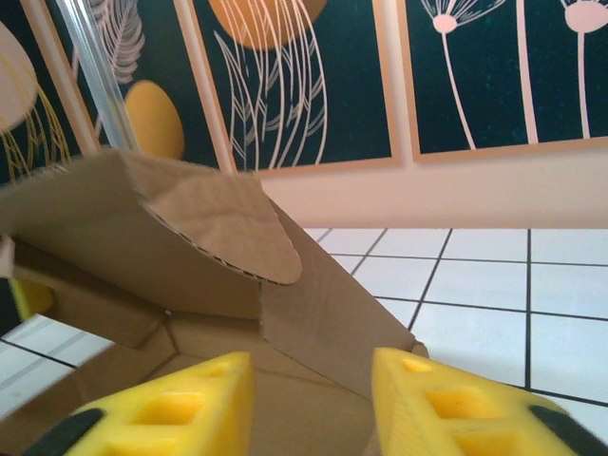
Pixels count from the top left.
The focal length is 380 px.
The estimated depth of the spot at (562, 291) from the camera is 37 cm.
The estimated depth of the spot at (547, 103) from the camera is 46 cm.
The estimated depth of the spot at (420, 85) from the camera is 52 cm.
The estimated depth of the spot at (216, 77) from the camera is 67 cm.
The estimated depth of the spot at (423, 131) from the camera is 54 cm.
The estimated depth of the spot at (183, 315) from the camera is 36 cm.
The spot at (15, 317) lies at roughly 26 cm from the camera.
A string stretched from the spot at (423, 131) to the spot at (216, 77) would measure 38 cm.
